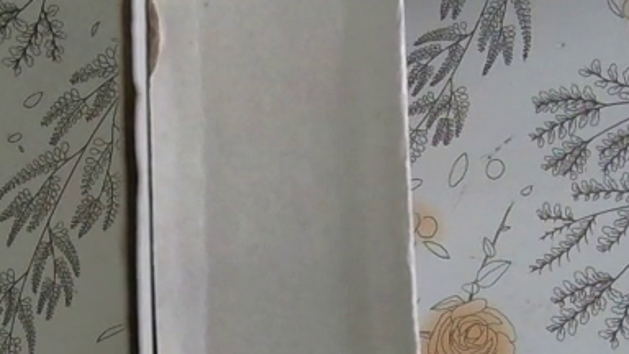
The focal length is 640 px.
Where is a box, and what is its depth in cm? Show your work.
Location: (272, 233)
Opposite edges: (156, 270), (411, 260)
Size in pixels = sqrt((411 - 156)**2 + (270 - 260)**2) = 255 px
True size ~ 2.5 cm
Depth = focal length * true size / size in pixels = 640 * 2.5 / 255 = 6.3 cm
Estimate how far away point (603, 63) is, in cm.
19.8
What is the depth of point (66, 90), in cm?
19.8
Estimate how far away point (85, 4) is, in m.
0.20
